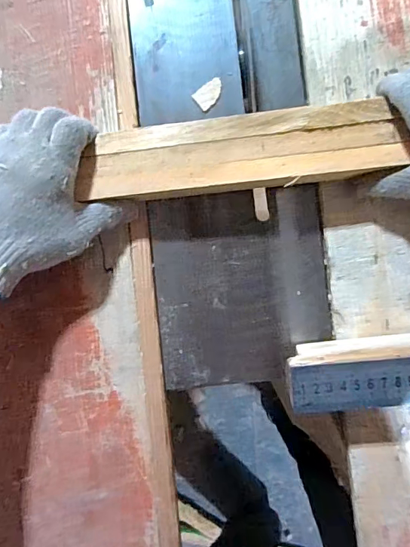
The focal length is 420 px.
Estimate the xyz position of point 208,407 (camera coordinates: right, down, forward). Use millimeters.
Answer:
(7, 363, 1203)

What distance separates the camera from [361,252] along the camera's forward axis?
1.230 feet

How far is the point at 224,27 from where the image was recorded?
37.1cm

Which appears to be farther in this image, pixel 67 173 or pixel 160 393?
pixel 160 393

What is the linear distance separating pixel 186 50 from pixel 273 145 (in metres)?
0.13

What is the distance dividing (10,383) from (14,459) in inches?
2.68

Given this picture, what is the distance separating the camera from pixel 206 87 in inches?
14.63

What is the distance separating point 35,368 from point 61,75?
27.3 centimetres

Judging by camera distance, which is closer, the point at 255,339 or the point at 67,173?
the point at 67,173

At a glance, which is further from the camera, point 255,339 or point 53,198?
point 255,339

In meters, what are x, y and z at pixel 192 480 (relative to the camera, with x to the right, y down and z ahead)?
(-0.036, 0.549, 1.196)

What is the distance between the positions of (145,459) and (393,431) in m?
0.21

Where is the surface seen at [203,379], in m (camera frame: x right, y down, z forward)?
(-0.002, 0.092, 0.387)

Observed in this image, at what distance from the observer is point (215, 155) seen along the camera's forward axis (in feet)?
1.10

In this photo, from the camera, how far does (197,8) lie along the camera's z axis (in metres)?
0.37

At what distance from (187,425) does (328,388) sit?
93.2cm

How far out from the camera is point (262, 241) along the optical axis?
0.38 metres

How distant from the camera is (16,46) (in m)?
0.38

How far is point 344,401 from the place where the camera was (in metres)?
0.34

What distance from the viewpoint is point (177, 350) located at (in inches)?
15.21
